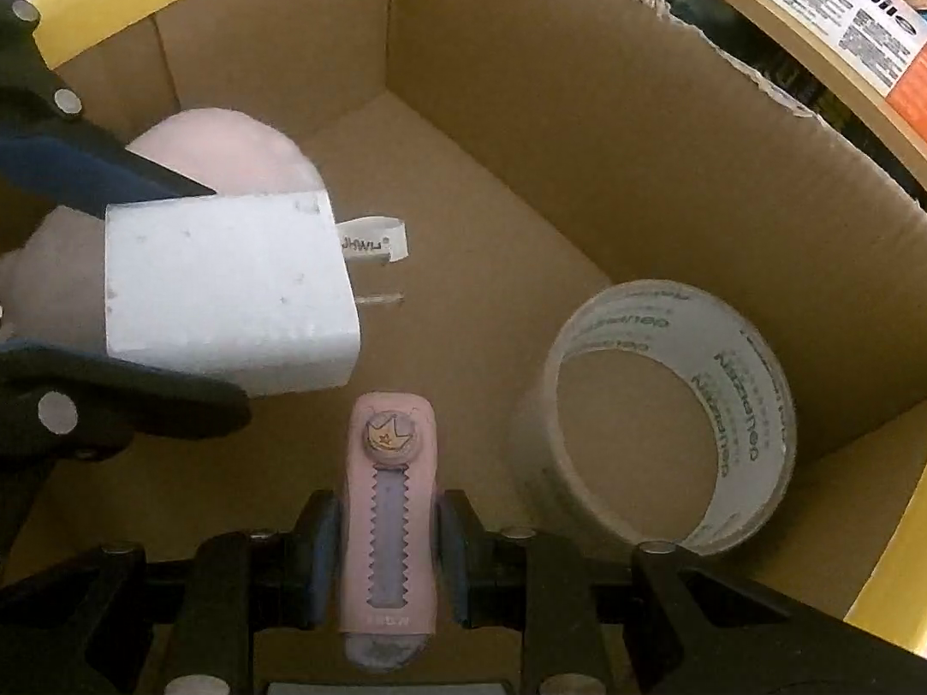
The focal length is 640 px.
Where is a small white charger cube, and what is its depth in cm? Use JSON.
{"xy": [222, 288], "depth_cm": 12.0}
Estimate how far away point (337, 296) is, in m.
0.125
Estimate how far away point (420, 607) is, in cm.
11.9
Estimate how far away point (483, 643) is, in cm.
17.6
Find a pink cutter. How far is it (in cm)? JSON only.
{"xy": [388, 596], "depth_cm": 12.0}
